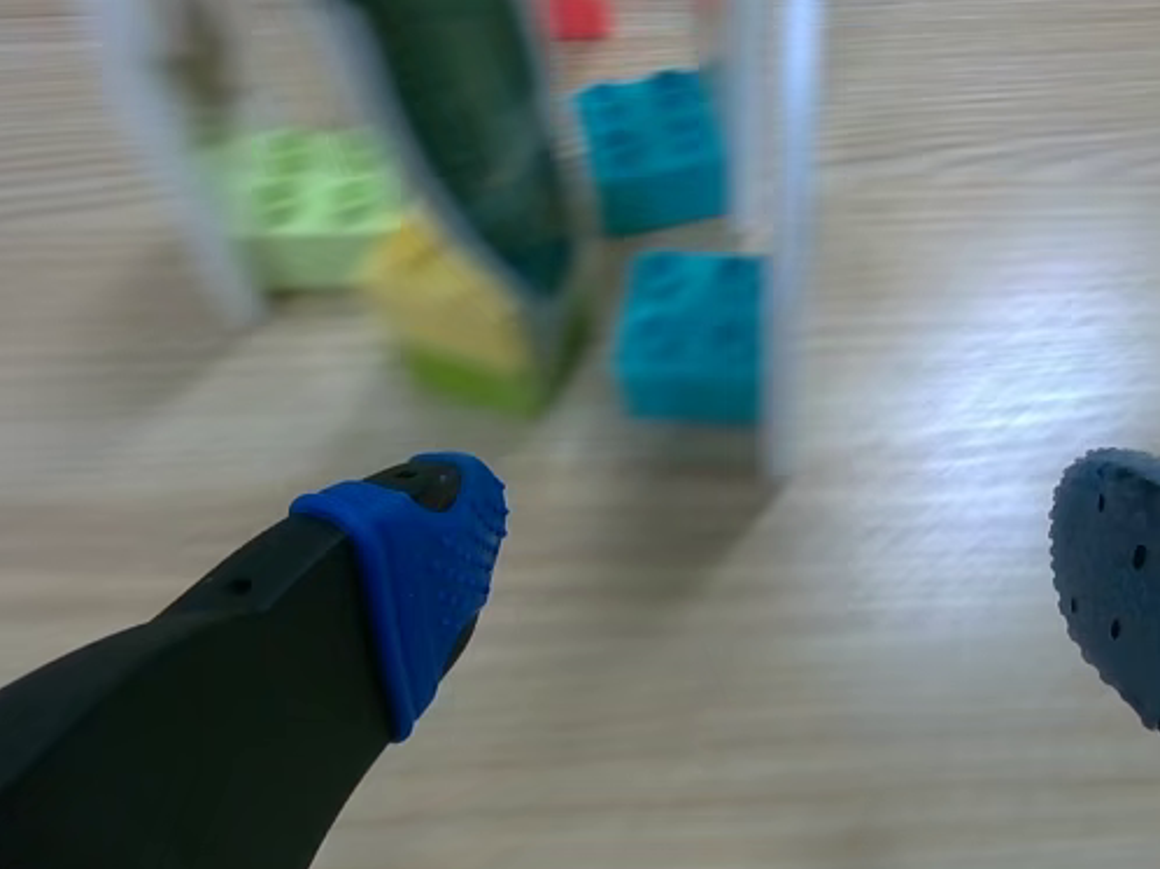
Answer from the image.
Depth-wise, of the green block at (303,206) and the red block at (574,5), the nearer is the green block.
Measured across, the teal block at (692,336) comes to 3 cm.
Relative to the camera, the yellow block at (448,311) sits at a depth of 19 cm.
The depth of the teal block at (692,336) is 19 cm.
